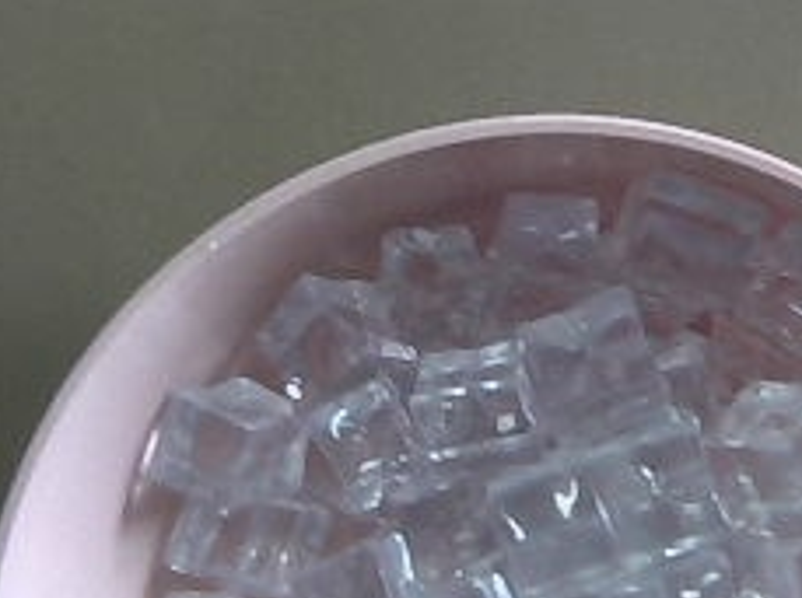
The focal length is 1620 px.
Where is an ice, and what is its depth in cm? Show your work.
Pixel: (229, 438)
Edge pixels: (148, 437), (299, 437)
Span in pixels = 299 - 148 = 151 px
Real span ≈ 3.0 cm
Depth = focal length × real span / span in pixels = 1620 × 3.0 / 151 = 32.2 cm
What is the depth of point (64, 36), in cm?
38.7
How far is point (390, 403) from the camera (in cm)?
33.1
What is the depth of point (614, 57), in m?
0.38
